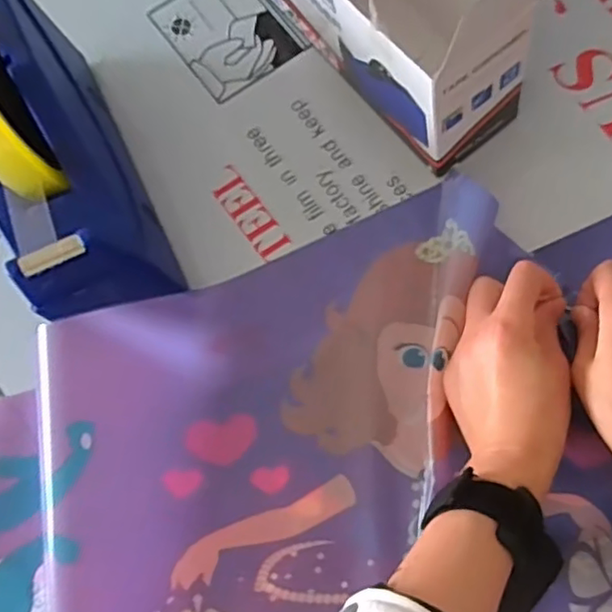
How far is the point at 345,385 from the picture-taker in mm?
415

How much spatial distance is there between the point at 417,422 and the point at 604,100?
0.27 meters

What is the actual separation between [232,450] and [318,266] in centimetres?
13.5

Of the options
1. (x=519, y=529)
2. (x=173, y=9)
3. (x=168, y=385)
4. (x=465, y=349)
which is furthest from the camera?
(x=173, y=9)

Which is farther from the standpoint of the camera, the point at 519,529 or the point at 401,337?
the point at 401,337

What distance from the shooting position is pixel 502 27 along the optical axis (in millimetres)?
351

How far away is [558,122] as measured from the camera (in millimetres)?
449

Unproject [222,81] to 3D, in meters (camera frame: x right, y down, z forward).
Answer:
(-0.051, -0.157, 0.509)

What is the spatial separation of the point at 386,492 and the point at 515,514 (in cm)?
10.8

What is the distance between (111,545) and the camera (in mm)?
375

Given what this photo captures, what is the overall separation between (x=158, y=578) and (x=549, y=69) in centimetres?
43.2

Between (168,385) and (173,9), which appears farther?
(173,9)

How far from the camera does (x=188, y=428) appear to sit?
1.358 feet

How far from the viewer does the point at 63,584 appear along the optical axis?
36.3 centimetres

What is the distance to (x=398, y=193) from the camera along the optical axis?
1.483ft

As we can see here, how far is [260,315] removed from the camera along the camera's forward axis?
1.455 ft

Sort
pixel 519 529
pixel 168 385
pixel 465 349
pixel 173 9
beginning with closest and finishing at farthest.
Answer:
pixel 519 529
pixel 465 349
pixel 168 385
pixel 173 9

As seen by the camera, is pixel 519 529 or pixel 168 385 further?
pixel 168 385

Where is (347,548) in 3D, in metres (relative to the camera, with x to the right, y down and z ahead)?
(0.026, 0.150, 0.377)

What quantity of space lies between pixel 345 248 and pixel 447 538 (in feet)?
0.75

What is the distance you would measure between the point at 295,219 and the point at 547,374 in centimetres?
21.1

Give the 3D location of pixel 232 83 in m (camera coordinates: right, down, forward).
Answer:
(-0.043, -0.155, 0.506)

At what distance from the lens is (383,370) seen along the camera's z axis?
409 mm
